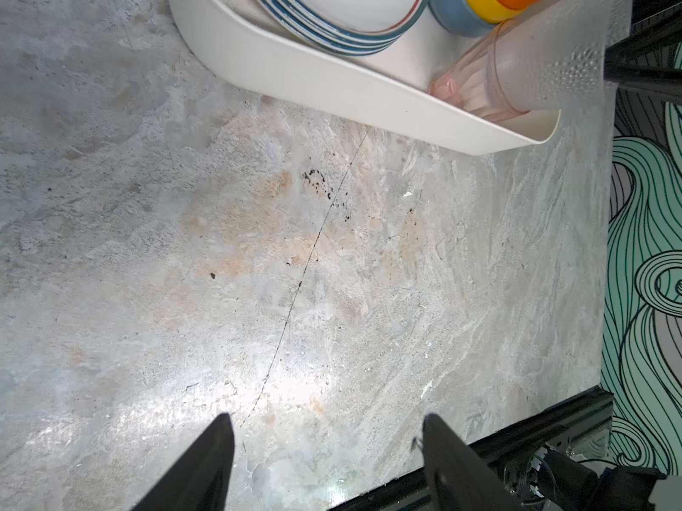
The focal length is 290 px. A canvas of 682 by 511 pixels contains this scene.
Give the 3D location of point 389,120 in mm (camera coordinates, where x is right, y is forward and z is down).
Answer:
(40, 248, -106)

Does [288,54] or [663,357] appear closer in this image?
[288,54]

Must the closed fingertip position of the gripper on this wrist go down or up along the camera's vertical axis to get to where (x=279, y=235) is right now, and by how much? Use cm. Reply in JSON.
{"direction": "up", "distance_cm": 6.8}

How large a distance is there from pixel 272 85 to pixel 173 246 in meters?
0.123

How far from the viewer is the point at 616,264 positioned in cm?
62.5

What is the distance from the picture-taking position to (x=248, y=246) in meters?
0.220

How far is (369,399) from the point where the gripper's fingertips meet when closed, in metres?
0.211

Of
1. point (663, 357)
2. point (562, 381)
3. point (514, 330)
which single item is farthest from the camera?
point (663, 357)

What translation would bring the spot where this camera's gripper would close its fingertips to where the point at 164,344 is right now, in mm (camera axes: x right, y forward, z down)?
(-116, 97, 4)

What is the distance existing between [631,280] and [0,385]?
90.1 cm

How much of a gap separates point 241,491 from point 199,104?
27.5 cm

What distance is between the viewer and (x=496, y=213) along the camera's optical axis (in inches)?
15.40

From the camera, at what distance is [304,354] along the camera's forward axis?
24.7 centimetres

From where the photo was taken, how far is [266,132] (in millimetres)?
226

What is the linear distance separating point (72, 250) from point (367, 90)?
8.22 inches

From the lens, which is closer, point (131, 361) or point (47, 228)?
point (47, 228)

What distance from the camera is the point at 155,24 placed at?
186mm

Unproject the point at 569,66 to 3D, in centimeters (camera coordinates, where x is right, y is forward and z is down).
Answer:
(16.4, 21.9, -12.7)

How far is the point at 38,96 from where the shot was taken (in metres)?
0.156

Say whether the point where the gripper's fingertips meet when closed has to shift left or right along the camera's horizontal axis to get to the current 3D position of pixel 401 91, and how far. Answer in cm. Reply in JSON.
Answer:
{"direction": "right", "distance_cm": 4.6}

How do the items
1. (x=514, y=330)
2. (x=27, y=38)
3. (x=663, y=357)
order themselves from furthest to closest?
1. (x=663, y=357)
2. (x=514, y=330)
3. (x=27, y=38)

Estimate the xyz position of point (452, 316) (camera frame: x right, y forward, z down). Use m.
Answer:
(0.133, 0.349, 0.069)

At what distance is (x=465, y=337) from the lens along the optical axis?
36.2 centimetres

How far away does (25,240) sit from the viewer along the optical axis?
153 mm

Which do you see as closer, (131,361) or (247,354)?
(131,361)

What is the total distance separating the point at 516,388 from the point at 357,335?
12.06 inches

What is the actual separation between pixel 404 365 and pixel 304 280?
14.9 centimetres
